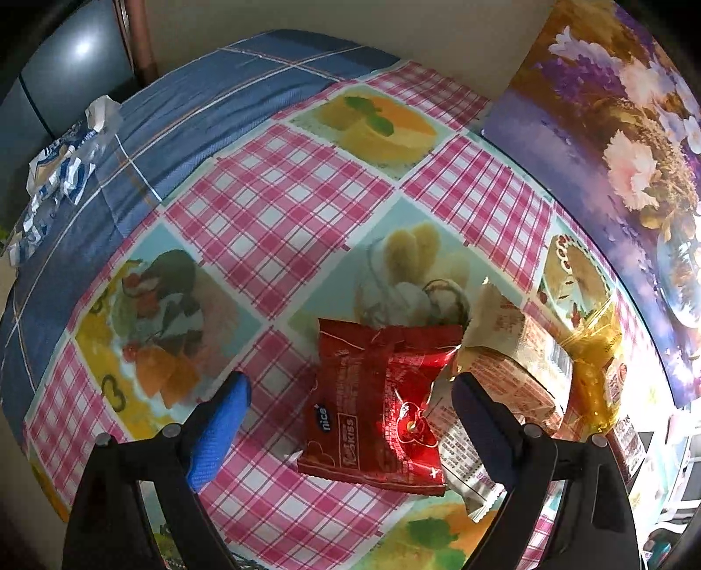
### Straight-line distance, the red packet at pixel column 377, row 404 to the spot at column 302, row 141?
Roughly 19.3 cm.

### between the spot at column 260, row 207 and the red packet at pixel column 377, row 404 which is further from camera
The spot at column 260, row 207 is further away.

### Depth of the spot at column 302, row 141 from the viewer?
It's 18.4 cm away.

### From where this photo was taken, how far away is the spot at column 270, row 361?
Maybe 13.6 cm.

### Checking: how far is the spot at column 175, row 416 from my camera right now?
The depth is 11.9 cm.

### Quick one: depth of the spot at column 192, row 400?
The spot at column 192, row 400 sits about 12.4 cm away.

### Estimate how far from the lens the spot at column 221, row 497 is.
About 10.8 cm from the camera.

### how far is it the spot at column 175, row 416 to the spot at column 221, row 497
It comes to 5.3 cm.

